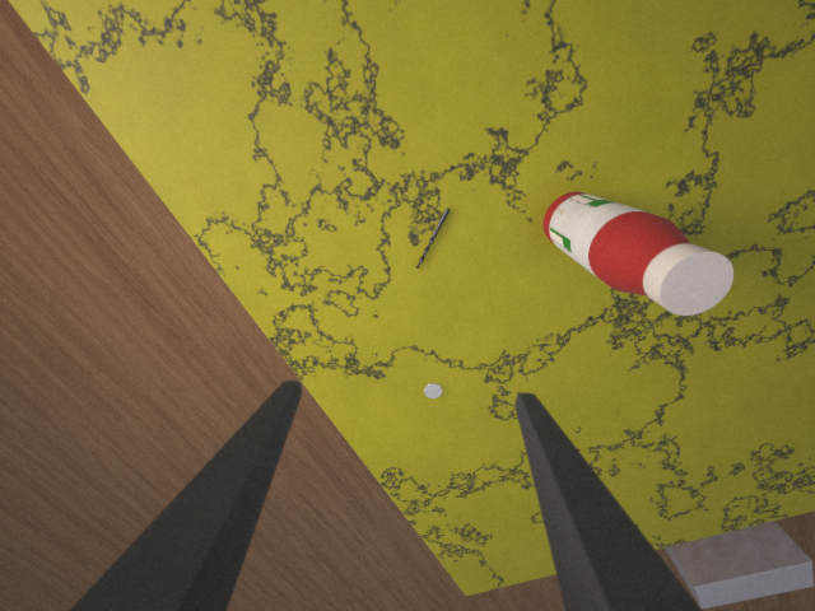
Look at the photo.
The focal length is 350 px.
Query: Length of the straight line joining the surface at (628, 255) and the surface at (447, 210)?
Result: 0.137 m
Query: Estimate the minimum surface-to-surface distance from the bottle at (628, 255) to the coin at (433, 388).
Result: 0.169 m
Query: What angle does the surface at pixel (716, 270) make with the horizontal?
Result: 0 degrees
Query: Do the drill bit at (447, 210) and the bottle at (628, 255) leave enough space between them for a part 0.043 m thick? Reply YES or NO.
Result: YES
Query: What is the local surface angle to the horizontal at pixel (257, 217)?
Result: 0 degrees
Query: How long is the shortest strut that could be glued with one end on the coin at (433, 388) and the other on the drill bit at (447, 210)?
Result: 0.121 m
